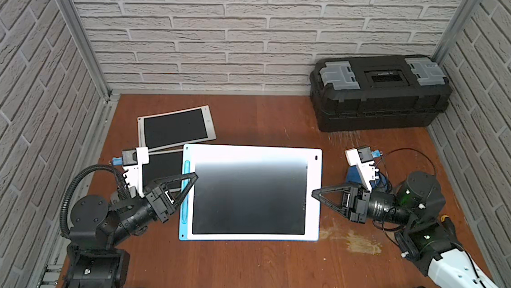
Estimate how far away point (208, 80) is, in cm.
124.1
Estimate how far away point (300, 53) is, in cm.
114.0
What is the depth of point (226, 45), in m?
1.12
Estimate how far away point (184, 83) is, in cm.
124.0
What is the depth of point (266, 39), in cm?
110.0
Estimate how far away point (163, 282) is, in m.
0.82
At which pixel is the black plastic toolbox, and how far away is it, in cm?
(384, 92), 100.1 cm
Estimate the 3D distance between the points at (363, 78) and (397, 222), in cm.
52.3
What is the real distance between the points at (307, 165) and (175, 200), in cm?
27.3
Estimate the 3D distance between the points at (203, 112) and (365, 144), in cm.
56.6
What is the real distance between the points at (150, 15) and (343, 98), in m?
0.65
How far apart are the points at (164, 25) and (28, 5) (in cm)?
36.8
